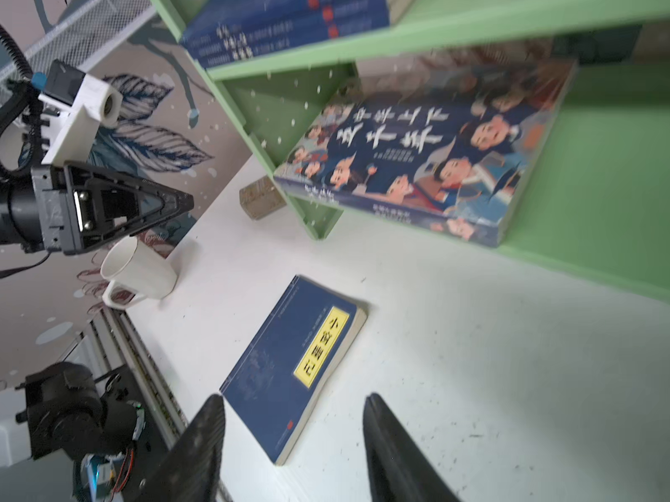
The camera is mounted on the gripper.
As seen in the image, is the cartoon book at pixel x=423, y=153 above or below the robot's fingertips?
above
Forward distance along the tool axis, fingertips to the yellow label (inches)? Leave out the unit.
7.2
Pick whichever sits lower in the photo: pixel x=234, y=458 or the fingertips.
pixel x=234, y=458
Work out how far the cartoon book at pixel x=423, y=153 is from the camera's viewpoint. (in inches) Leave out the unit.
9.9
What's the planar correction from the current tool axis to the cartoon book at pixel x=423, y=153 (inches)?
right by 4.6 / up by 1.6
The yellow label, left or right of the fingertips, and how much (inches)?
right by 0.9
